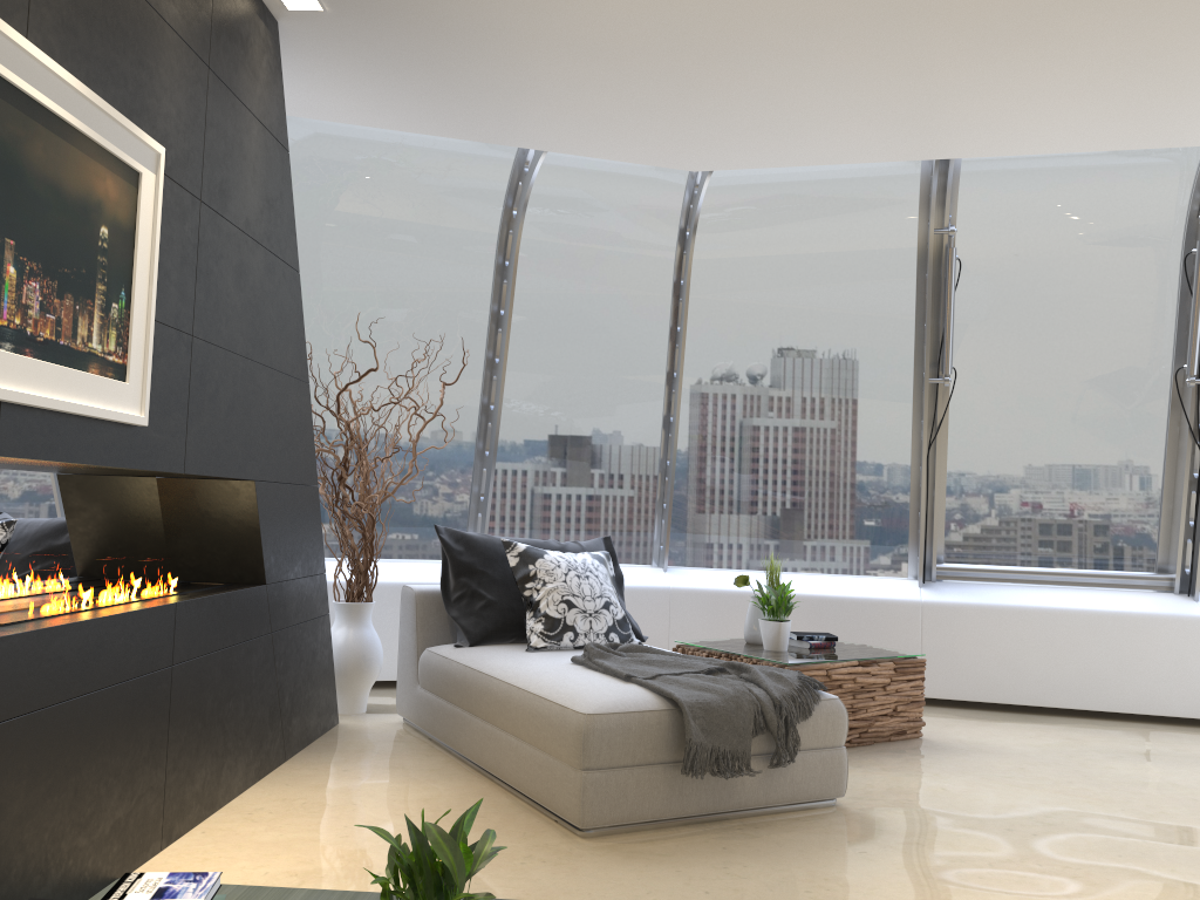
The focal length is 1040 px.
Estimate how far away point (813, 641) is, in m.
5.48
